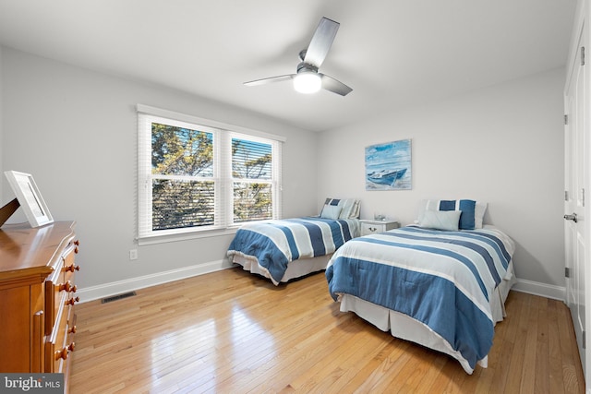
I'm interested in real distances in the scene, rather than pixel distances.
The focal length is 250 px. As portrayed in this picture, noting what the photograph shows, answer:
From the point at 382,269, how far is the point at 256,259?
5.75ft

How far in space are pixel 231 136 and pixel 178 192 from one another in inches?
44.8

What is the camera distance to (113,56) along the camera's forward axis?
2420 millimetres

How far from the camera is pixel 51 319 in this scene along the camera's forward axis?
90 centimetres

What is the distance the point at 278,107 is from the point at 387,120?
1.76 metres

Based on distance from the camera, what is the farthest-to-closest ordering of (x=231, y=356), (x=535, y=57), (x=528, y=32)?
1. (x=535, y=57)
2. (x=528, y=32)
3. (x=231, y=356)

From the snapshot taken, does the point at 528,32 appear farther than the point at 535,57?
No

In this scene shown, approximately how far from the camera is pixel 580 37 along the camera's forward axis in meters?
1.69

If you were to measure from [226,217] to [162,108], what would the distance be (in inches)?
64.9

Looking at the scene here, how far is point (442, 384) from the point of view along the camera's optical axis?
4.87 feet

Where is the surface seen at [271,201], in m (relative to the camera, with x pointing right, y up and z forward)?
(-0.41, -0.08, 4.38)

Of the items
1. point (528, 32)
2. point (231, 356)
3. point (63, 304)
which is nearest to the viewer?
point (63, 304)

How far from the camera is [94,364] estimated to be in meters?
1.65

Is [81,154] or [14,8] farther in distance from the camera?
[81,154]

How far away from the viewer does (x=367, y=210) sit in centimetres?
430

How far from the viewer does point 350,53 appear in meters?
2.39

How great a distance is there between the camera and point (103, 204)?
2.74m

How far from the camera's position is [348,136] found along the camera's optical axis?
15.1 ft

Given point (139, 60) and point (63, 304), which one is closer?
point (63, 304)

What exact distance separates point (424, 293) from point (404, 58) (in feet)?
7.11

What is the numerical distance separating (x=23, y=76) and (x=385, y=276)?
3687 mm

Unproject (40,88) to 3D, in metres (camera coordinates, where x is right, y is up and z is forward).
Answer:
(-2.45, 1.05, 2.41)

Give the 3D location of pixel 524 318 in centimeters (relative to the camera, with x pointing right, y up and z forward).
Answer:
(204, -108, 224)
